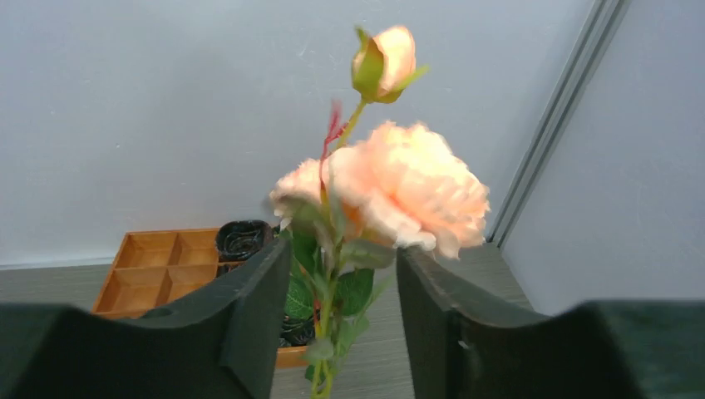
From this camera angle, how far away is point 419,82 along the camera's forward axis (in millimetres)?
555

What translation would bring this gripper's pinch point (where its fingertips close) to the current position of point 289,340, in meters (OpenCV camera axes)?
(-0.081, 0.176, 0.362)

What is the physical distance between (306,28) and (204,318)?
1.622ft

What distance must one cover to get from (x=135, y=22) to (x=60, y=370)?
54.2cm

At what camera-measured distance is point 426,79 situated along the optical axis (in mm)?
553

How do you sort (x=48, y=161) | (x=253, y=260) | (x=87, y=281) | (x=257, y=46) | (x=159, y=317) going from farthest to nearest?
(x=87, y=281)
(x=48, y=161)
(x=257, y=46)
(x=253, y=260)
(x=159, y=317)

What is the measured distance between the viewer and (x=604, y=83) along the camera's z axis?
0.519 metres

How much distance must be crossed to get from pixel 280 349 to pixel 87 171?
41.5cm

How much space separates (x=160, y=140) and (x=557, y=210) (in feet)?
2.184

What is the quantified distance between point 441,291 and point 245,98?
50.9 centimetres

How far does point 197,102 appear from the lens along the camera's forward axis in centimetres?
52.6

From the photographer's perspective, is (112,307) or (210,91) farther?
(112,307)

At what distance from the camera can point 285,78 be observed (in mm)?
523

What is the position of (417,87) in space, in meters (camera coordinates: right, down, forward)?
(0.108, -0.182, 0.560)

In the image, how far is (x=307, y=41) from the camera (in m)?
0.496

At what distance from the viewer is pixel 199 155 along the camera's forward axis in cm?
57.9

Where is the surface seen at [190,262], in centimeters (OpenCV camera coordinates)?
(-28.4, 10.5, 64.7)

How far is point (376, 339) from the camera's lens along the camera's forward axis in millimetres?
583

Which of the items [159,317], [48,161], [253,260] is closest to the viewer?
[159,317]

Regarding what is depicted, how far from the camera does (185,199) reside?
2.063 ft

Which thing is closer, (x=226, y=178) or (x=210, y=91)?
(x=210, y=91)

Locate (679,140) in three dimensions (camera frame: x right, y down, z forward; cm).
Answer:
(39.5, -7.6, 42.4)

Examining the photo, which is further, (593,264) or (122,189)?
(122,189)

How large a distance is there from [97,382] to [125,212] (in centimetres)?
69.0

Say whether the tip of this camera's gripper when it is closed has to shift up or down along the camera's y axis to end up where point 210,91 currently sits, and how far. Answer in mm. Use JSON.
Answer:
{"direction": "up", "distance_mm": 181}

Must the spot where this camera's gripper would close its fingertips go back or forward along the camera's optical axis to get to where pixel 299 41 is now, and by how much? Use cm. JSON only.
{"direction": "forward", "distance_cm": 34.6}

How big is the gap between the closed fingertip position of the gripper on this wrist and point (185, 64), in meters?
0.458
